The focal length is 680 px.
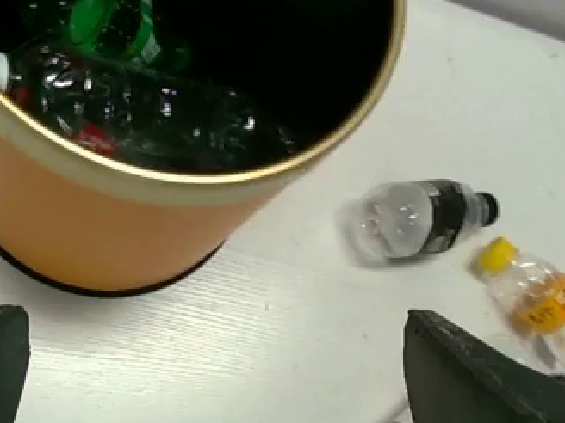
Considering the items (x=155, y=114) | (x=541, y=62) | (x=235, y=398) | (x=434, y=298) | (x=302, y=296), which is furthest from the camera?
(x=541, y=62)

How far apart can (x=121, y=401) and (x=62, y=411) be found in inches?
1.68

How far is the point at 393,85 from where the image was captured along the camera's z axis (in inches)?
25.88

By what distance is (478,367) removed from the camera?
0.347ft

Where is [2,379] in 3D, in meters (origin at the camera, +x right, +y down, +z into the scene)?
(-0.056, 0.034, 0.130)

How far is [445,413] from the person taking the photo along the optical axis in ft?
0.39

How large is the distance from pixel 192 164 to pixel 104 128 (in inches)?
2.78

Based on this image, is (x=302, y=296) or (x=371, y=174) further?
(x=371, y=174)

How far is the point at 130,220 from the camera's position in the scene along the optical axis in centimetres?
31.6

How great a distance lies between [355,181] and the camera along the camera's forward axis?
613 mm

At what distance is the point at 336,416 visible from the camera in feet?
1.79

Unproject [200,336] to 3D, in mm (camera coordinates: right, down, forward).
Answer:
(-64, 98, 523)

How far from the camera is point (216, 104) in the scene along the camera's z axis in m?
0.50

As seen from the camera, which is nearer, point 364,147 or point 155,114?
point 155,114

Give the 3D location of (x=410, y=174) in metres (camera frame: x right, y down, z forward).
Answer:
(0.117, -0.033, 0.636)

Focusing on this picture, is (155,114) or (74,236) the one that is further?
(155,114)

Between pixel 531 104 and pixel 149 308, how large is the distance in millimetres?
448

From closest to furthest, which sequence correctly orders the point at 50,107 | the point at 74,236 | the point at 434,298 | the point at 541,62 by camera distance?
the point at 74,236 → the point at 50,107 → the point at 434,298 → the point at 541,62

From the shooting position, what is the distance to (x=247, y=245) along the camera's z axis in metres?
0.56

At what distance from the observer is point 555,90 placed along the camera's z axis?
0.73m

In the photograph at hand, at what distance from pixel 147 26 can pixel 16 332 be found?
1.208 feet

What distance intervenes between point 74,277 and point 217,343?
13.0 cm

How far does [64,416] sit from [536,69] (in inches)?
22.66
